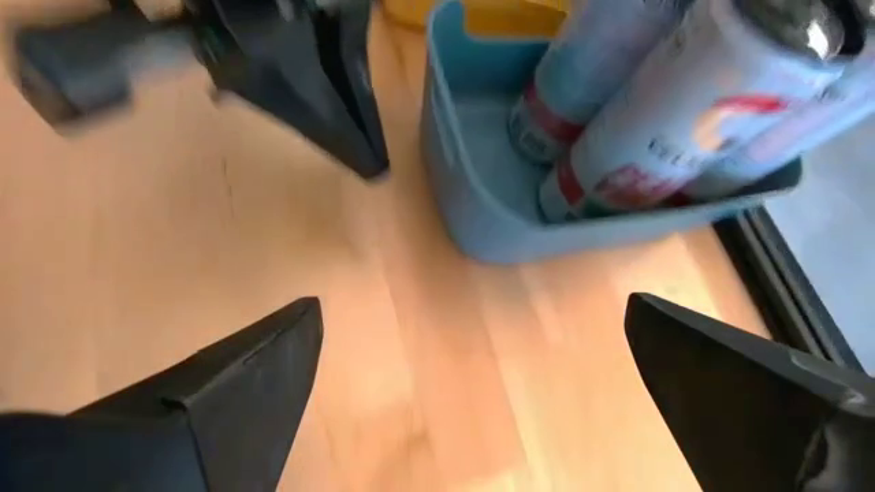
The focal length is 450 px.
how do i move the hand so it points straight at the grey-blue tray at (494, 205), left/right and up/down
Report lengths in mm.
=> right by 16, up by 1
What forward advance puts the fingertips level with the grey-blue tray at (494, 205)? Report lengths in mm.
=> 101
